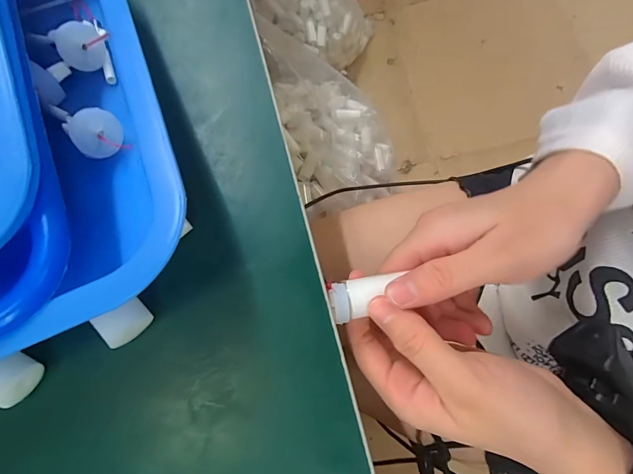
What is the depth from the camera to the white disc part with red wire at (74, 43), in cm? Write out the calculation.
Opposite edges: (65, 22), (96, 70)
True size across the view ≈ 2.9 cm
Apparent size = sqrt((96 - 65)^2 + (70 - 22)^2) = 57 px
Focal length ≈ 360 px
Depth = focal length * true size / apparent size = 360 * 2.9 / 57 = 18.3 cm
